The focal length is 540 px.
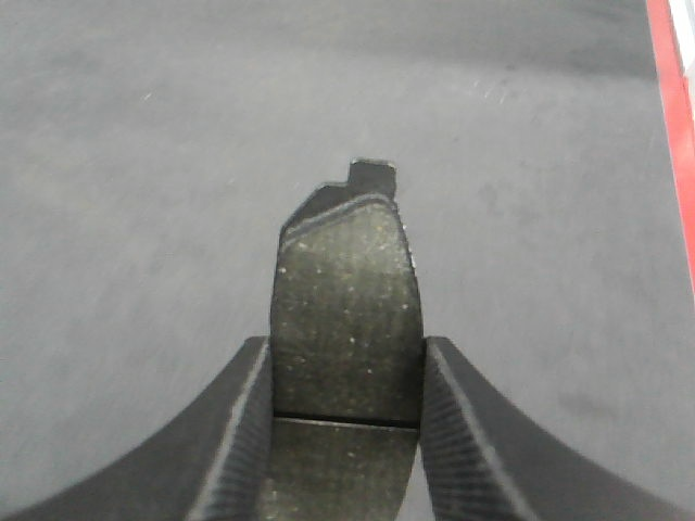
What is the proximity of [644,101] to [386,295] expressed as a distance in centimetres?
61.5

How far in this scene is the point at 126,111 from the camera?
616 millimetres

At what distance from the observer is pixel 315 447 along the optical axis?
0.423 feet

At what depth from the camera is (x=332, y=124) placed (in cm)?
60.2

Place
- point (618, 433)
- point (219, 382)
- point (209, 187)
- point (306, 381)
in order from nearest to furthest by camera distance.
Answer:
point (219, 382) → point (306, 381) → point (618, 433) → point (209, 187)

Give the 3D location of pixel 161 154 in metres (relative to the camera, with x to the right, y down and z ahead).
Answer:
(-0.199, -0.093, 0.575)

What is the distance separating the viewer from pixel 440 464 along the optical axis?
0.328 feet

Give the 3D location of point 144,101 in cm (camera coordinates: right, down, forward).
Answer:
(-23.5, -16.3, 62.6)

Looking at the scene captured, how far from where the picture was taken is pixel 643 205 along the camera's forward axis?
528mm

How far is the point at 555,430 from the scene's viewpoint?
1.323 ft

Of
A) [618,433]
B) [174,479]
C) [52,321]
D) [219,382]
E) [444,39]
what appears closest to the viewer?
[174,479]

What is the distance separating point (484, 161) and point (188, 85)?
0.36 metres

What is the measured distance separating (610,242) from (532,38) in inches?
12.69

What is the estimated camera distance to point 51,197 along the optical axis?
543 millimetres

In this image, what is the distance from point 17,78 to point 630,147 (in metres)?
0.71

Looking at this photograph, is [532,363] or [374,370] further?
[532,363]

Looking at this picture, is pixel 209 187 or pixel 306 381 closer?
pixel 306 381

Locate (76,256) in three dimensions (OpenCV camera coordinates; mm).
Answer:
(-251, 14, 500)

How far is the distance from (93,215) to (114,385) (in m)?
0.18

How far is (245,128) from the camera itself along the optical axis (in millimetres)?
599

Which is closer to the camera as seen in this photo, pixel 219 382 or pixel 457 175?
pixel 219 382

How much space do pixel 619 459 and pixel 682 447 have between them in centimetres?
4.9

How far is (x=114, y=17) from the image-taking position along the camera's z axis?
0.72 m
